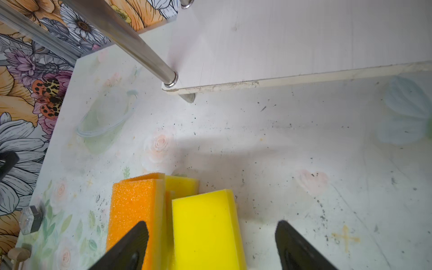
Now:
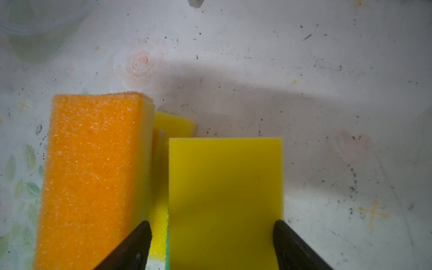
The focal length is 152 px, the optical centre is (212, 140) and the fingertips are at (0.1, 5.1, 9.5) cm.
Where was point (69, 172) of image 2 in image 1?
[120, 227]
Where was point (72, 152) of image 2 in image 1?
[121, 215]
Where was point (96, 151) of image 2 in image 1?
[134, 213]
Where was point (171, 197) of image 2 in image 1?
[175, 242]
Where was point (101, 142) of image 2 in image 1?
[136, 208]
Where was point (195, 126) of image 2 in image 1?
[197, 182]
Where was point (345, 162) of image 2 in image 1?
[311, 195]
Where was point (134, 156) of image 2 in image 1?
[152, 213]
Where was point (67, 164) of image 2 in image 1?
[119, 223]
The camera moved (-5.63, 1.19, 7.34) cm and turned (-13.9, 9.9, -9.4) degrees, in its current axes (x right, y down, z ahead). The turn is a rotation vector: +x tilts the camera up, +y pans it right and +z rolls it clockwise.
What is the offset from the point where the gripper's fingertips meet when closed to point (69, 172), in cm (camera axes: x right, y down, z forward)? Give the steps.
In image 1: (120, 227)
Lens distortion: small
Corrected for the turn = (120, 227) rotated by (13.9, -9.9, 9.4) degrees = (80, 173)
Disparity in x = 80 - 69 = 11 px
Pixels from centre = 80 - 212 = -132 px
Depth = (focal length * move right - pixels from centre * move ahead) / disparity = (152 * (-5.63) - (-132) * 7.34) / 11 = (-855.76 - (-968.88)) / 11 = 113.12 / 11 = 10.3 cm
Right of the camera ≈ -9.7 cm
Down from the camera ≈ 2.0 cm
Offset = (right, down, depth) - fingertips = (-9.7, 2.0, 10.3) - (0.1, 5.1, 9.5) = (-9.8, -3.1, 0.8) cm
Is that point where the fingertips would close? no
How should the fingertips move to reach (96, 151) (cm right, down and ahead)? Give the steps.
In image 1: (134, 213)
Lens distortion: small, but non-square pixels can throw off triangulation
Depth by eye ≈ 9.9 cm
Right of the camera = (x - centre x) * depth / focal length = (96 - 212) * 9.9 / 152 = -7.6 cm
Down from the camera = (y - centre y) * depth / focal length = (151 - 140) * 9.9 / 152 = 0.7 cm
Offset = (right, down, depth) - fingertips = (-7.6, 0.7, 9.9) - (0.1, 5.1, 9.5) = (-7.7, -4.4, 0.4) cm
Is that point where the fingertips would close? no
